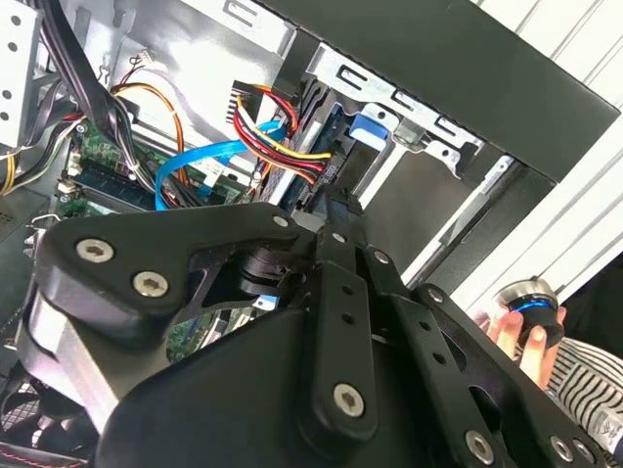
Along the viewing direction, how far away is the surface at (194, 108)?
That's 12.6 in.
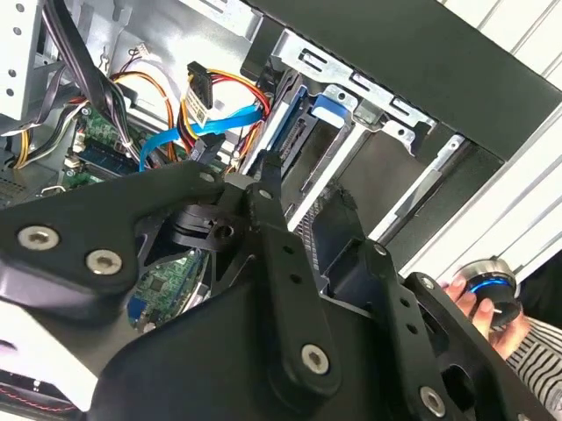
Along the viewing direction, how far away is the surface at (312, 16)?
That's 5.4 in.
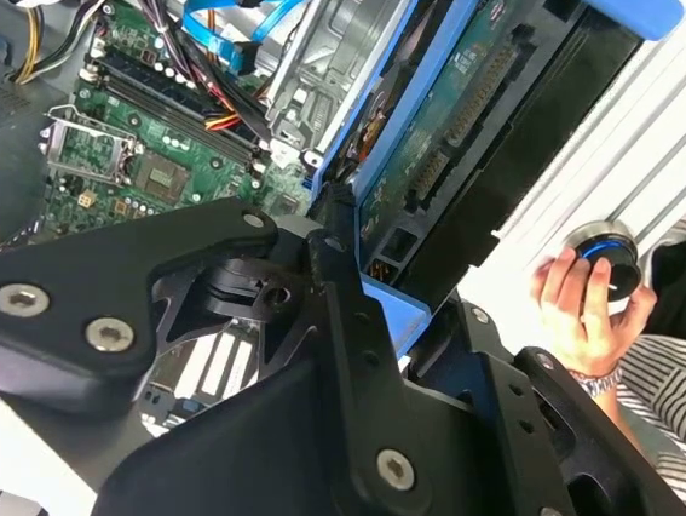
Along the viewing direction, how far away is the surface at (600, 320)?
That's 17.0 in.
